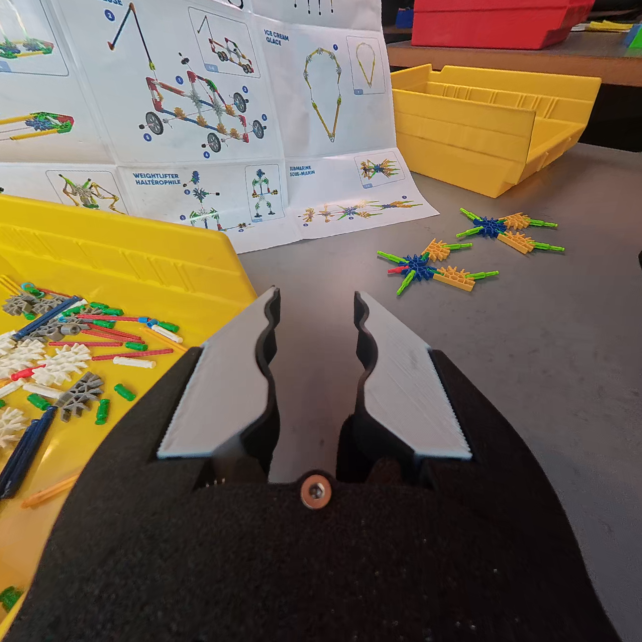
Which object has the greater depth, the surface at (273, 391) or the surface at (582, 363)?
The surface at (582, 363)
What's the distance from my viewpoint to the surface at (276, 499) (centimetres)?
5.1 centimetres
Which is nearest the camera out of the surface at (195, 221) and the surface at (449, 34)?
The surface at (195, 221)
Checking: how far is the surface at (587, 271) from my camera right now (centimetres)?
27.3 centimetres
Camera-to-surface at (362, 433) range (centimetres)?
7.4 centimetres
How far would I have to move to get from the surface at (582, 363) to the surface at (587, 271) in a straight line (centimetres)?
12.7 centimetres
